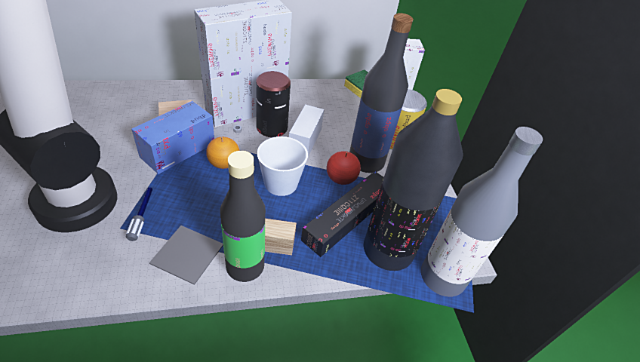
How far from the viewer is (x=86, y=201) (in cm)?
67.4

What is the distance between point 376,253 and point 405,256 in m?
0.05

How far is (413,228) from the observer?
60.3 centimetres

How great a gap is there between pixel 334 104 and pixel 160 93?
1.282 ft

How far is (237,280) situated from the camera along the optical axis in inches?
25.31

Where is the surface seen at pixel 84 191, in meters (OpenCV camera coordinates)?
(-0.369, 0.016, 0.664)

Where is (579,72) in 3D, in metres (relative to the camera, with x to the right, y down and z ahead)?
(0.524, -0.221, 0.855)

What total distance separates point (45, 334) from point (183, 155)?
2.770ft

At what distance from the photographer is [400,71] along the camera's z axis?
2.266 ft

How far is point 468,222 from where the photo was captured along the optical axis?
54.8cm

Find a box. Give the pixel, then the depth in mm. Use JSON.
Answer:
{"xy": [173, 136], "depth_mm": 752}

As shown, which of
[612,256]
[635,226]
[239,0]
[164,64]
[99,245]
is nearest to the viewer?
[99,245]

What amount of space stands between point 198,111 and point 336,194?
0.30 meters

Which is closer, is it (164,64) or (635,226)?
(635,226)

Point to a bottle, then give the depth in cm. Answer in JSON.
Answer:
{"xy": [243, 221], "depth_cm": 54.1}

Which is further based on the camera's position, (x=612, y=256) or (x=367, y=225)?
(x=612, y=256)

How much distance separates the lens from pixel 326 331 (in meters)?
1.32

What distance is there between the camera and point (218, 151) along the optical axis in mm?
761

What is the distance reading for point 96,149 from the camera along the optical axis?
2.037 ft
